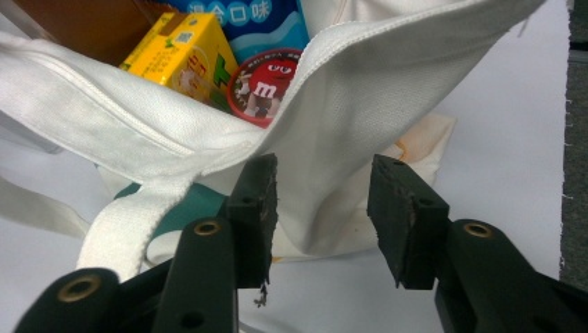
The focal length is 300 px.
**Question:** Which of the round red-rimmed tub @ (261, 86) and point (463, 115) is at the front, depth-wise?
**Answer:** round red-rimmed tub @ (261, 86)

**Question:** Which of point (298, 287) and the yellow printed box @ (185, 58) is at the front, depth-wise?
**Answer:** yellow printed box @ (185, 58)

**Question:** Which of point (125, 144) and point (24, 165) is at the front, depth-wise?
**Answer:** point (125, 144)

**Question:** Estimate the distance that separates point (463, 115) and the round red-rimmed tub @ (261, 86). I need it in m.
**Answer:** 0.164

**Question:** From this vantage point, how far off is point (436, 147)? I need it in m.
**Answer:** 0.222

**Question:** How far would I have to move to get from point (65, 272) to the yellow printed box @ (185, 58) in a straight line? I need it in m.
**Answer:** 0.198

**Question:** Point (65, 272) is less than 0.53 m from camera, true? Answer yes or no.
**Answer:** Yes.

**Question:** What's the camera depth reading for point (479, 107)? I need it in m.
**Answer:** 0.241

